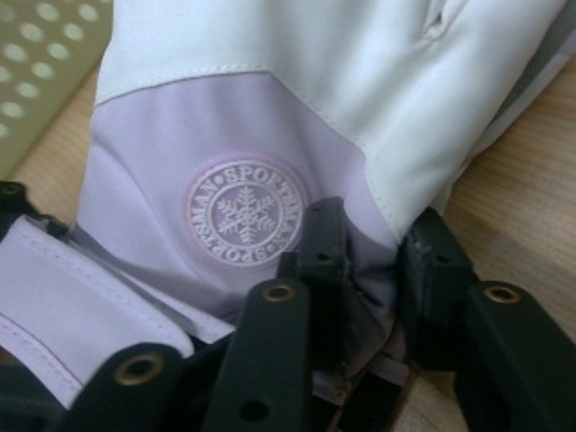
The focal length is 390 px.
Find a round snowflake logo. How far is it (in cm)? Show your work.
Location: (245, 202)
Edges: (189, 212), (301, 212)
Apparent size = 301 - 189 = 112 px
Physical size: about 2.5 cm
Depth = focal length * physical size / apparent size = 390 * 2.5 / 112 = 8.7 cm
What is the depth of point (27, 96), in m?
0.235
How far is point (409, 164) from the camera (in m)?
0.086
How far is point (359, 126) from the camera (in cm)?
9.0
